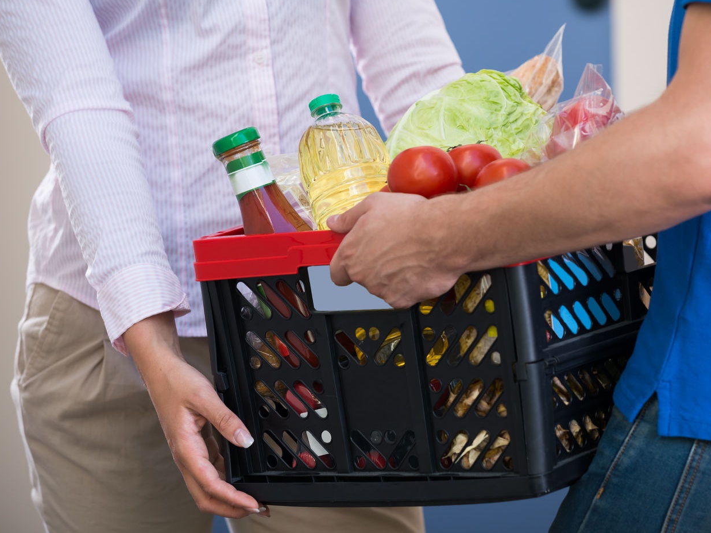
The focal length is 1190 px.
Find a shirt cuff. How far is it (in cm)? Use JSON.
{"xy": [138, 299], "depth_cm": 122.7}
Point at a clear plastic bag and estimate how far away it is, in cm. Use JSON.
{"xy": [581, 113], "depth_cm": 123.5}
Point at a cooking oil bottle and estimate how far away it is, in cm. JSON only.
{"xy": [340, 159], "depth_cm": 125.1}
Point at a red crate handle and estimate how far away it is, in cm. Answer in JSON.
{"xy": [263, 253], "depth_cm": 110.5}
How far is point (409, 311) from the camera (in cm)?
107.7
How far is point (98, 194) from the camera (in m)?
1.248
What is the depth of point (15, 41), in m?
1.270
